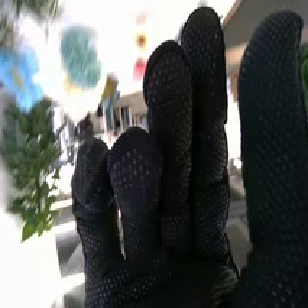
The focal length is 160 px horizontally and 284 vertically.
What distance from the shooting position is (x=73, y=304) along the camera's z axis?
4.077 metres

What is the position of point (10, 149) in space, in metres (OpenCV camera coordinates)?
(-2.299, -0.039, 2.623)

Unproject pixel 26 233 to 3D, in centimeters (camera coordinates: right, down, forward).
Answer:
(-225.8, 79.4, 289.7)

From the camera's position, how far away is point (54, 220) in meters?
3.198

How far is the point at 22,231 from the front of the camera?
289.1cm

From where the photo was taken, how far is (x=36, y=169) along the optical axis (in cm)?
286.5

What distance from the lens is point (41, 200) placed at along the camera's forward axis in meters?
2.961

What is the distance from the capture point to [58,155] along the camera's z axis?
3170mm

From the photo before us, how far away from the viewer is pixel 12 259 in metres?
2.832

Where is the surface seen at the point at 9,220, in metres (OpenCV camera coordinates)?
(-2.427, 0.628, 2.744)

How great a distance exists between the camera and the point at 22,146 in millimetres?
2670

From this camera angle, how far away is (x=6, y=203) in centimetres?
268.3
